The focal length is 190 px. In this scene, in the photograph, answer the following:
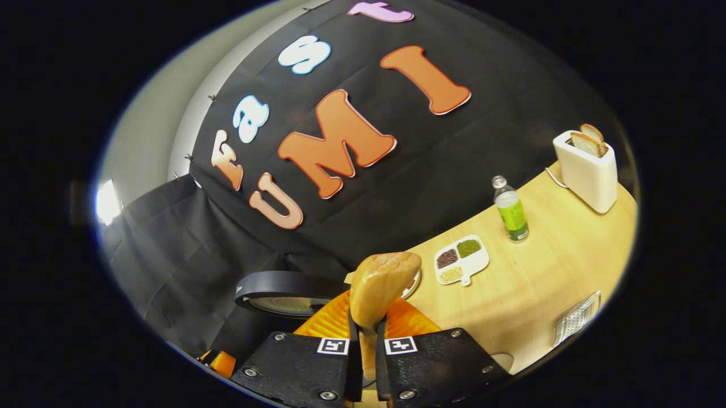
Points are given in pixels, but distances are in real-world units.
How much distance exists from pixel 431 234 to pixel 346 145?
1.603 feet

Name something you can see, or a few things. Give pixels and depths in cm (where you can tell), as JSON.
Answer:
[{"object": "wire basket", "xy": [575, 317]}, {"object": "green bottle", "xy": [512, 209], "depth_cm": 29.2}, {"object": "wooden spoon", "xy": [380, 289], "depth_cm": 8.5}]

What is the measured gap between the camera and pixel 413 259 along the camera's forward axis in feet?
0.308

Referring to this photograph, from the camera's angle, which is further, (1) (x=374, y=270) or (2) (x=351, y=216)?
(2) (x=351, y=216)

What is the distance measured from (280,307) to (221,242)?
0.779 m

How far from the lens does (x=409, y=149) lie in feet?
1.716

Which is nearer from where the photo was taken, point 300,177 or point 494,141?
point 494,141

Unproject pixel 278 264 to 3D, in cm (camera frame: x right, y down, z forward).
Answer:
(-50.6, 37.7, 93.7)

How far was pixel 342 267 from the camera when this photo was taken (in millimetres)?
877

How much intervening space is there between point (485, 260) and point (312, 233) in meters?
0.707

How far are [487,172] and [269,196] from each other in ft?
2.909

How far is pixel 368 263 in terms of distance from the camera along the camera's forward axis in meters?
0.095

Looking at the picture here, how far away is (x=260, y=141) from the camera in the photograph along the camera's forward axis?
1.991 ft

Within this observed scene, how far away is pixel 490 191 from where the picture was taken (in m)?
0.520

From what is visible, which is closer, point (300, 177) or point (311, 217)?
point (300, 177)

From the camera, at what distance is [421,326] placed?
0.079 meters

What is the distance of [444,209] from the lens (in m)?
0.602

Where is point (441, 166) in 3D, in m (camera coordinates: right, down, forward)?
(0.248, -0.152, 0.526)
